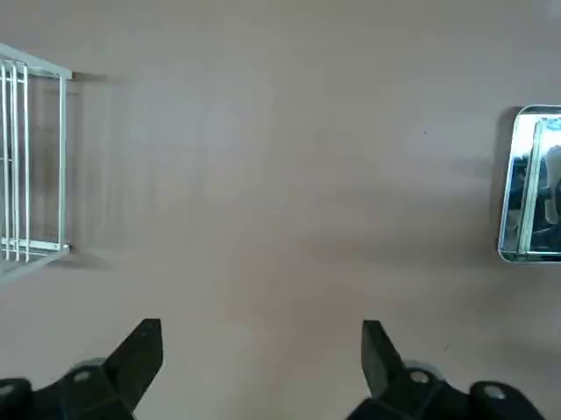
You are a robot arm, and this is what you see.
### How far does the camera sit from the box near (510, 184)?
It's roughly 57.7 cm from the lens.

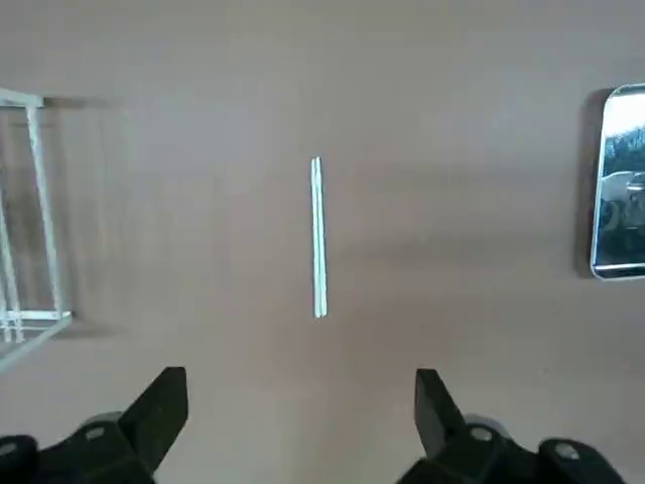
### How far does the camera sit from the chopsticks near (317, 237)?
It's roughly 55.4 cm from the lens.

